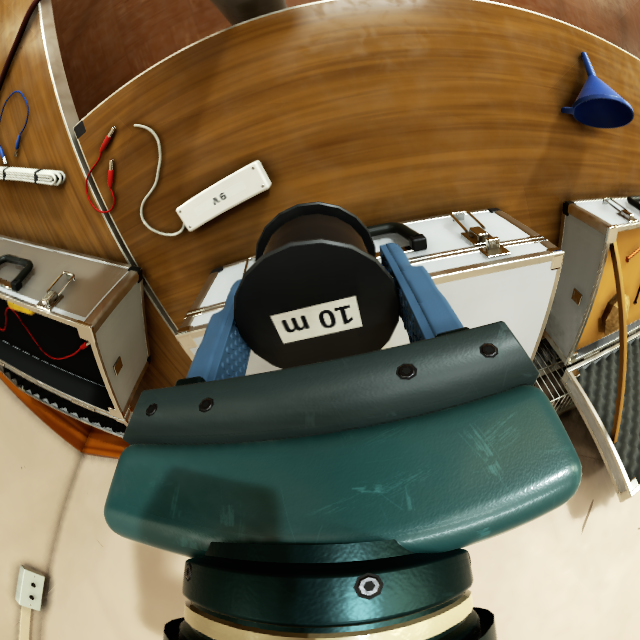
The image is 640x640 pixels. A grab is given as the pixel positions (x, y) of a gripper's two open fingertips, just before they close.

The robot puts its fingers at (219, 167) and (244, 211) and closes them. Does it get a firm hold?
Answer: Yes

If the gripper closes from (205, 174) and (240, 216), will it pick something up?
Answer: Yes

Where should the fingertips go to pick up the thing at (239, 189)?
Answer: [[212, 175], [234, 213]]

